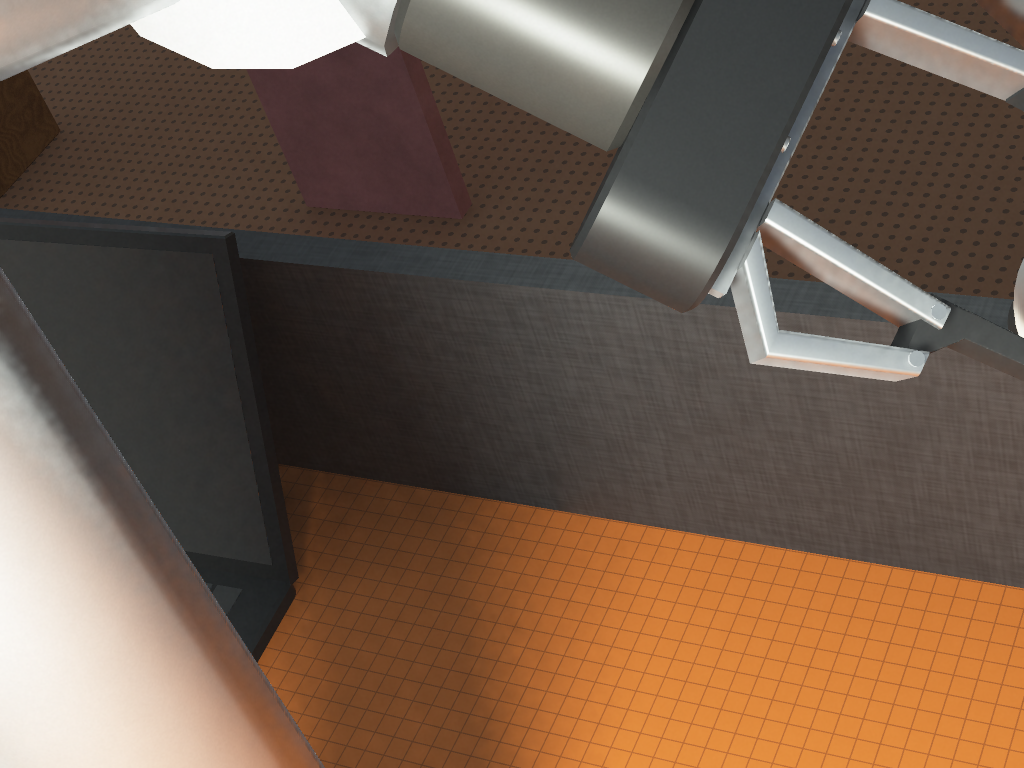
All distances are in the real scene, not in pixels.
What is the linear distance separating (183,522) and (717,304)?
1.093ft

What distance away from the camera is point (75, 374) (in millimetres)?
903

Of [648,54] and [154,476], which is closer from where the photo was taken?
[648,54]

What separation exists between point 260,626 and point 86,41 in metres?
0.489

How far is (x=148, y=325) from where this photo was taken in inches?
34.04

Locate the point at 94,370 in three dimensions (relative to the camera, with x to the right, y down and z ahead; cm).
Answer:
(-21.7, -0.7, 89.5)

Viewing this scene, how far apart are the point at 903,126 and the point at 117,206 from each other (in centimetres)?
117.4

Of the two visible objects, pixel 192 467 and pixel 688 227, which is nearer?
pixel 688 227

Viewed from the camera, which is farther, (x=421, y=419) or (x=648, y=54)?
(x=421, y=419)

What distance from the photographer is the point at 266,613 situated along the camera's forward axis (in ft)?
2.903

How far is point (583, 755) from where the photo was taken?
0.786 m

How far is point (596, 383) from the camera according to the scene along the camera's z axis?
80.8 cm

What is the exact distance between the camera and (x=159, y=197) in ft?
8.577

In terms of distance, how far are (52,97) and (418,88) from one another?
3.167 ft

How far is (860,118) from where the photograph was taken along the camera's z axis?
229.5 centimetres

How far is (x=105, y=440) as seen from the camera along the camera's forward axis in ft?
1.386

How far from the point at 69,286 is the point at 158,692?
47.7 centimetres

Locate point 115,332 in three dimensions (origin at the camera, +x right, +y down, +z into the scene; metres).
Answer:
(-0.201, -0.026, 0.877)

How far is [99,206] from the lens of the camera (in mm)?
2641

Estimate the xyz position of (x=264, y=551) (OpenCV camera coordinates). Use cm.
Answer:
(-12.8, 8.7, 89.4)
